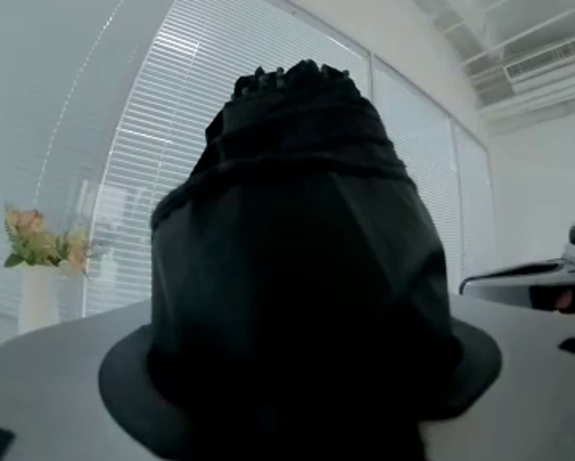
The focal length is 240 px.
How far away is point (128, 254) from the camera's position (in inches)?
24.63

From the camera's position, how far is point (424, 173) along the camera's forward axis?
4.640 ft

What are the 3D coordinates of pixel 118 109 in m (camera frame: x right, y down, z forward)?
(-0.514, -0.333, 0.580)

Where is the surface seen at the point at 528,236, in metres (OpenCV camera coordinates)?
(2.803, 0.235, 2.109)

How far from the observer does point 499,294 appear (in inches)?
6.00

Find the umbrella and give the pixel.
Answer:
(298,249)

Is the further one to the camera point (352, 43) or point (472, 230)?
point (472, 230)

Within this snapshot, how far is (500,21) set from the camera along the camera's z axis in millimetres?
1328

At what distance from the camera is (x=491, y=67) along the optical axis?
1936 millimetres

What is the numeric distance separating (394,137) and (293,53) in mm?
753

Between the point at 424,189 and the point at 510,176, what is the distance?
212.6 cm

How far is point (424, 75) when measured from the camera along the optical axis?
1496mm

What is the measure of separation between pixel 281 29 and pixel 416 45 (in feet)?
4.81

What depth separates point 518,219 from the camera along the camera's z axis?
2.20 m

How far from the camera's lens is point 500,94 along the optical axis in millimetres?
2053

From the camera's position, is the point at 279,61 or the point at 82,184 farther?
the point at 279,61

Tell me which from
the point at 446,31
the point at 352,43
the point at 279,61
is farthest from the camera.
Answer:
the point at 446,31

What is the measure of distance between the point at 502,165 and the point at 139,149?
12.062ft
